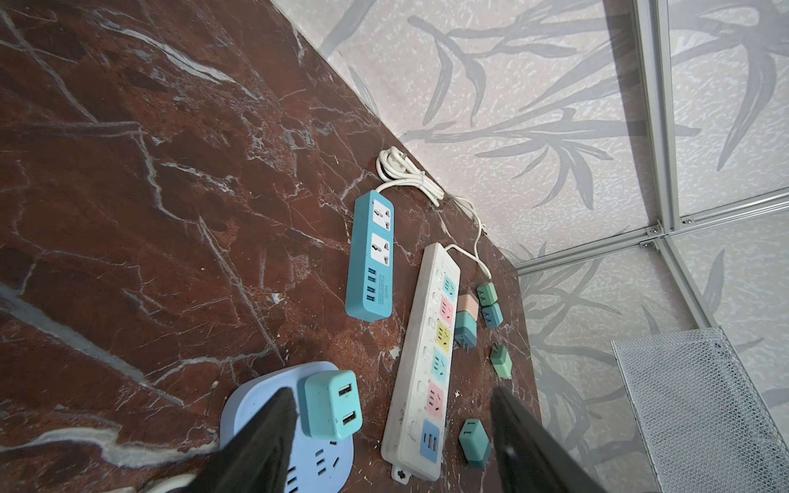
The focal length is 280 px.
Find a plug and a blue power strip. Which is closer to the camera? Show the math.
Plug: pixel (333, 409), depth ≈ 19.7 cm
Blue power strip: pixel (368, 293), depth ≈ 31.8 cm
Compare the depths: 19.7 < 31.8
Closer to the camera: plug
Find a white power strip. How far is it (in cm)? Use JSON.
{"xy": [412, 445], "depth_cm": 30.6}
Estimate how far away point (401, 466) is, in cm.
29.5
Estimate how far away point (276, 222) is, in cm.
28.9
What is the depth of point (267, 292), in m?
0.260
